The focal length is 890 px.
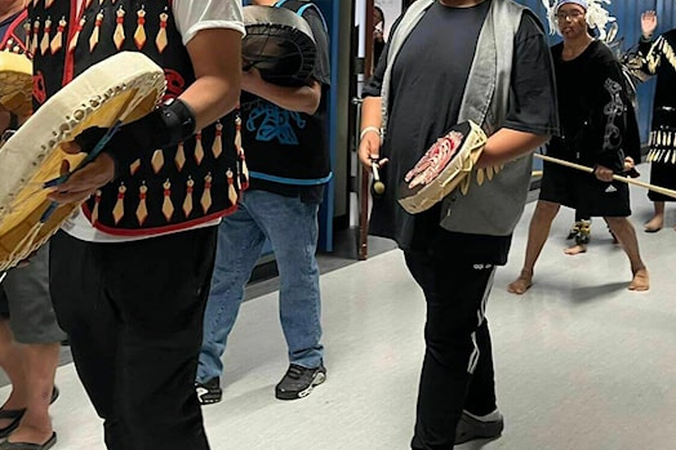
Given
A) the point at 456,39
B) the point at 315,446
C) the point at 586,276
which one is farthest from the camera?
the point at 586,276

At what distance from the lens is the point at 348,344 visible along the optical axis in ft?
12.1

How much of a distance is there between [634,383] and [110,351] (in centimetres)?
233

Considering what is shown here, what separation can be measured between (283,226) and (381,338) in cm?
98

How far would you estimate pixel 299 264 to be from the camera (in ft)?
10.1

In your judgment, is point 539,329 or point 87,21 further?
point 539,329

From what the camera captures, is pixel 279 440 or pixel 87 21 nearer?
pixel 87 21

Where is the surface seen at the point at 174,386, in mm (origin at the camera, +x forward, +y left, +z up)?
(1662, 305, -299)

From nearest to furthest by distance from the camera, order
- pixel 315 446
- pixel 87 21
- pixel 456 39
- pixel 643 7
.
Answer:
pixel 87 21
pixel 456 39
pixel 315 446
pixel 643 7

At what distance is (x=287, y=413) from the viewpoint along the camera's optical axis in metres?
3.03

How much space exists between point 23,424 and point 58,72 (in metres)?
1.51

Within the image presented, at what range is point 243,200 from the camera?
2991mm

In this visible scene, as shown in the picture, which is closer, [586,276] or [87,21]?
[87,21]

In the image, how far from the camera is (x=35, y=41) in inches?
64.2

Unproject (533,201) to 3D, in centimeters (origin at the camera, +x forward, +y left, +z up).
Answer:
(715, -155, 19)

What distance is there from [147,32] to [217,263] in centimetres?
161

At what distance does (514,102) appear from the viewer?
2.30m

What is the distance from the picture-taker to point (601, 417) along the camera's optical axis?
3101 mm

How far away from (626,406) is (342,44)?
3.05 metres

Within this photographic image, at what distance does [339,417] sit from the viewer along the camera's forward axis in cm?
301

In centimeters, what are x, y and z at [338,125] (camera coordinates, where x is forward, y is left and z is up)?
(569, 0, 64)

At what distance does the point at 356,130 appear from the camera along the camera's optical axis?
5.52m

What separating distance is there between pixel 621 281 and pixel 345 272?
1.46 metres
